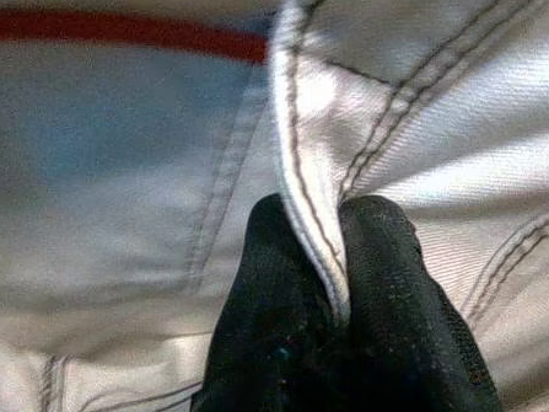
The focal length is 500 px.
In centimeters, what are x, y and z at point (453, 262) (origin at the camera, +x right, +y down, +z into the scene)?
(4.0, 1.2, 10.8)

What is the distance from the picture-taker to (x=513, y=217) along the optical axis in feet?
0.34

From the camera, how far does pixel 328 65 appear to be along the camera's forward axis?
2.75 inches

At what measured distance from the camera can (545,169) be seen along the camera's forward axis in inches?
3.67

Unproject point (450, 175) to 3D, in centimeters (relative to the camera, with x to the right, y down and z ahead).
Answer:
(3.2, -0.6, 9.0)

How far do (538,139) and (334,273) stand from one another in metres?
0.05

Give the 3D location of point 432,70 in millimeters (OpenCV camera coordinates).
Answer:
(25, -21, 76)

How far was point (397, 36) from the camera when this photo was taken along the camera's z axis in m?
0.07

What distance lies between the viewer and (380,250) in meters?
0.07

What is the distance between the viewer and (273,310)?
0.06 meters

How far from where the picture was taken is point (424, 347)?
0.189 ft

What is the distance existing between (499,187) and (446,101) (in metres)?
0.03

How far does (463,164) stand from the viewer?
0.09 m

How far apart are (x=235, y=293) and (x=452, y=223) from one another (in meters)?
0.06

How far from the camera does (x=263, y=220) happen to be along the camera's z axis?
0.227 ft

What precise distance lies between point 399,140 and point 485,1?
0.080ft

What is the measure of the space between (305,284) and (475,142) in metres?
0.04

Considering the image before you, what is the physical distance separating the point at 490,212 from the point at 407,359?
0.178 feet

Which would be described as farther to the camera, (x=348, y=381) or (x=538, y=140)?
(x=538, y=140)
